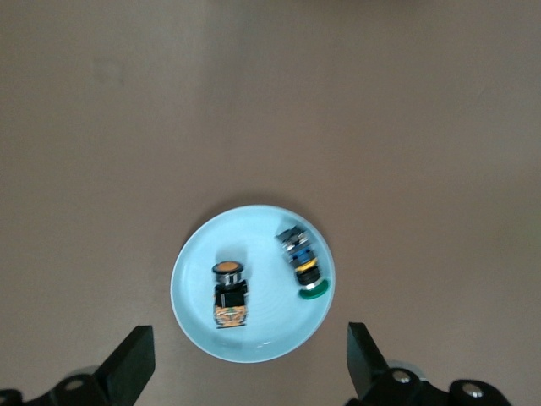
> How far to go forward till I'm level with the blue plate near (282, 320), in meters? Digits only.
0.227
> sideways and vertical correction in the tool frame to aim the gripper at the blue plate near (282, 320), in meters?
0.022 to the right; 0.098 down
